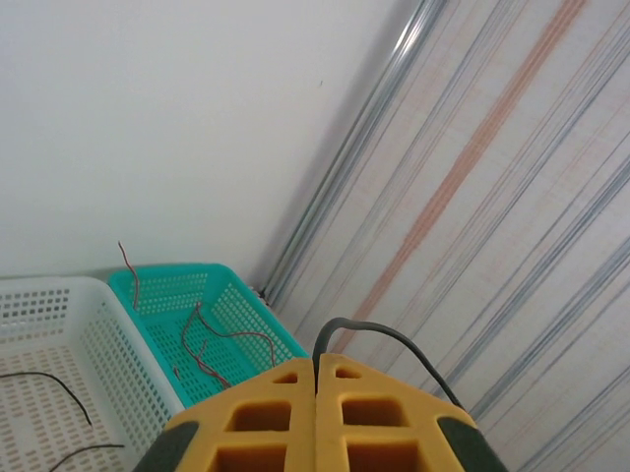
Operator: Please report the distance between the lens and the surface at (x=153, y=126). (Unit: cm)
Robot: Approximately 62.2 centimeters
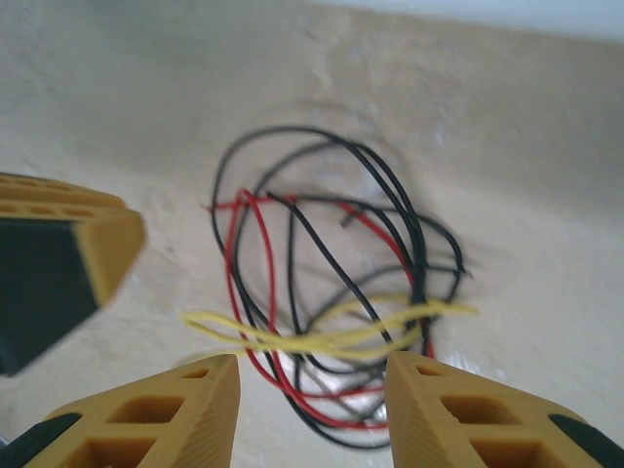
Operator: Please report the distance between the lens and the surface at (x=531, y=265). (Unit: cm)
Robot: Approximately 18.0 centimeters
